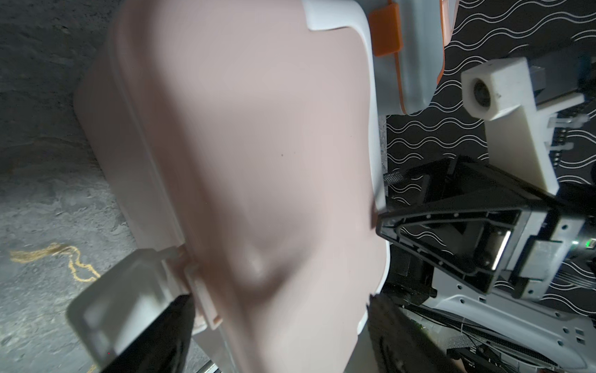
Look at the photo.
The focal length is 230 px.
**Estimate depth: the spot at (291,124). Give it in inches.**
about 4 inches

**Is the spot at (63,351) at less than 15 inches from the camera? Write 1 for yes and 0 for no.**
1

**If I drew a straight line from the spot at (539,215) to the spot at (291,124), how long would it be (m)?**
about 0.18 metres

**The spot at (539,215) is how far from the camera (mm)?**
about 164 millimetres

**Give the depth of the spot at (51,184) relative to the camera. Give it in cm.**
about 15 centimetres

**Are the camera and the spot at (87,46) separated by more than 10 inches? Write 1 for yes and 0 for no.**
0

